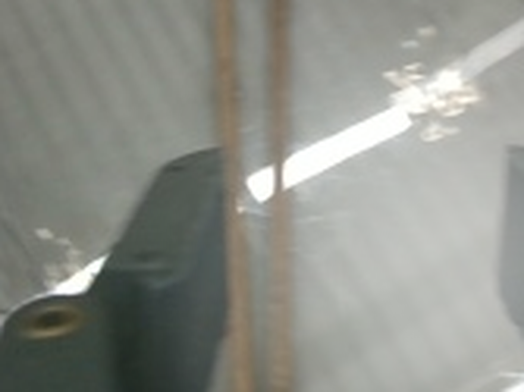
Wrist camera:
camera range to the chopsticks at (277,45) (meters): 0.224
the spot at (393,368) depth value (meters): 0.201
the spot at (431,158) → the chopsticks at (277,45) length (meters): 0.063
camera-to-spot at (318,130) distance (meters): 0.219
